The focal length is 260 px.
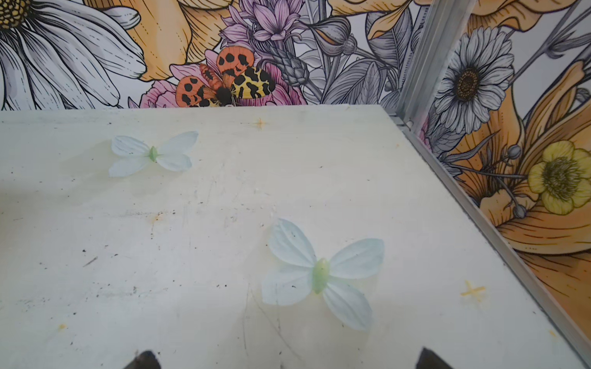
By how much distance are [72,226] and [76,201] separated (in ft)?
0.109

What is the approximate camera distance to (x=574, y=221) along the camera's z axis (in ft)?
0.807

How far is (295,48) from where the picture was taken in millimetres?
390

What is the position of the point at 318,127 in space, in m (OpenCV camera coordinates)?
(0.030, -0.070, 0.369)

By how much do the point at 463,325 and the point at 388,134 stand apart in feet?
0.798

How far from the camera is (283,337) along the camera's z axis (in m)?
0.167

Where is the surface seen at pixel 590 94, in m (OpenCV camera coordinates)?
(0.250, -0.070, 0.240)

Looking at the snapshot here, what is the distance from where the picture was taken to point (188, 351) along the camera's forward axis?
0.156 m

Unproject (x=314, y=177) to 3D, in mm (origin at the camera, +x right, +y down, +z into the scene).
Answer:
(21, -5, 294)

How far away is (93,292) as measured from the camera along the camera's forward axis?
18.0 cm

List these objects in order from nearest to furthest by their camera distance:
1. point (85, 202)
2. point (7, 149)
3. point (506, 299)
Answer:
1. point (506, 299)
2. point (85, 202)
3. point (7, 149)

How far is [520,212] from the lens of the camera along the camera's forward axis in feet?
0.968

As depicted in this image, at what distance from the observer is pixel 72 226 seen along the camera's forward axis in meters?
0.222

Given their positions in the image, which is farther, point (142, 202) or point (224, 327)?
point (142, 202)

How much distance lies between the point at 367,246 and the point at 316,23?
0.295 metres

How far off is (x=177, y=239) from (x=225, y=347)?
99mm

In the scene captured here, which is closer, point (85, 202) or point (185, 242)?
point (185, 242)

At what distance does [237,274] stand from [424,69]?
1.274 feet

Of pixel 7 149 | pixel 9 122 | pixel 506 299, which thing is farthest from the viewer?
pixel 9 122

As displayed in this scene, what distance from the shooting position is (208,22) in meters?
0.356

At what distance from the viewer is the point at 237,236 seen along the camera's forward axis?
0.740 feet

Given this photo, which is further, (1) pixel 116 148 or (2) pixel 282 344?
(1) pixel 116 148

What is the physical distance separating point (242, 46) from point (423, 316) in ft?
1.211
